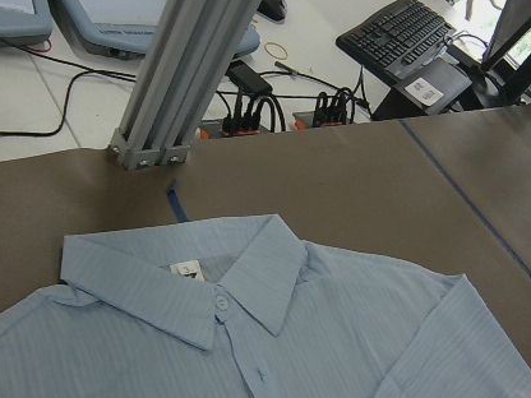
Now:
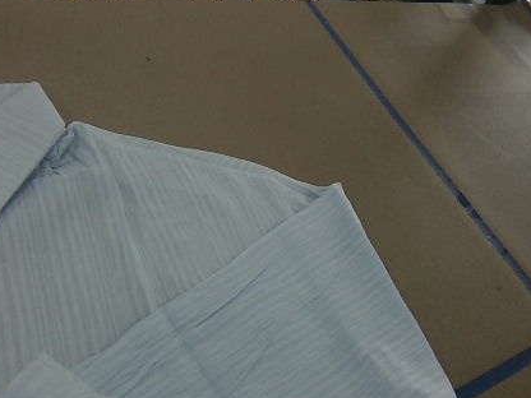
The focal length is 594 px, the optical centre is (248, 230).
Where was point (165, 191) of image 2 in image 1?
[364, 288]
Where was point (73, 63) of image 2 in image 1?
[282, 192]
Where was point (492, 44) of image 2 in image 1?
[523, 142]
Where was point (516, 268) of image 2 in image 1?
out of view
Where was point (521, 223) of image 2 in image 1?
out of view
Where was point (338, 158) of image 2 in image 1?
[453, 252]
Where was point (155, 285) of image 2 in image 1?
[380, 357]
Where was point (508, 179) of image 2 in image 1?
out of view
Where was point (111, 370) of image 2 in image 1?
out of view
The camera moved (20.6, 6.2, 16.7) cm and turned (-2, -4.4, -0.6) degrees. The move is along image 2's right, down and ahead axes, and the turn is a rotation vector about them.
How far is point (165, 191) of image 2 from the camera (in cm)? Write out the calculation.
Same point in image 1: (364, 288)
Lens distortion: small
Corrected for the turn = (364, 288) rotated by (2, 4.4, 0.6) degrees = (411, 269)
Disparity in x = 411 − 165 = 246 px
Pixels from centre = 411 − 248 = 163 px
Depth = (focal length × move right − pixels from centre × move ahead) ÷ disparity = (594 × 20.6 − 163 × 16.7) ÷ 246 = (12236.4 − 2722.1) ÷ 246 = 9514.3 ÷ 246 = 38.7 cm
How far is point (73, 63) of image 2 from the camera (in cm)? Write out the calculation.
Same point in image 1: (282, 192)
Lens distortion: small
Corrected for the turn = (282, 192) rotated by (2, 4.4, 0.6) degrees = (329, 171)
Disparity in x = 329 − 73 = 256 px
Pixels from centre = 329 − 248 = 81 px
Depth = (focal length × move right − pixels from centre × move ahead) ÷ disparity = (594 × 20.6 − 81 × 16.7) ÷ 256 = (12236.4 − 1352.7) ÷ 256 = 10883.7 ÷ 256 = 42.5 cm
